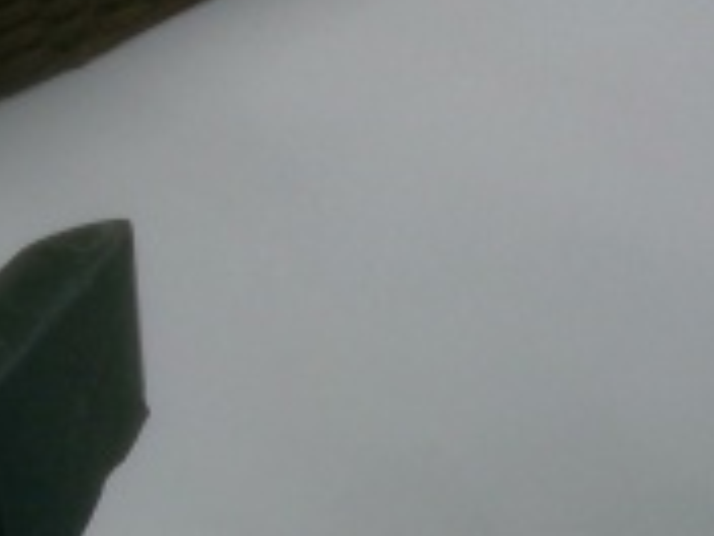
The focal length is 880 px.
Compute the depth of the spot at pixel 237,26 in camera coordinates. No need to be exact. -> It's roughly 0.42 m from the lens.
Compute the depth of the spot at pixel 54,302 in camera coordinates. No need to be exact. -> It's roughly 0.08 m from the lens.
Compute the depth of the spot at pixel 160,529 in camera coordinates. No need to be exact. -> It's roughly 0.22 m from the lens.
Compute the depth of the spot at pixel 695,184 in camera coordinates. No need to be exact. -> It's roughly 0.31 m from the lens.
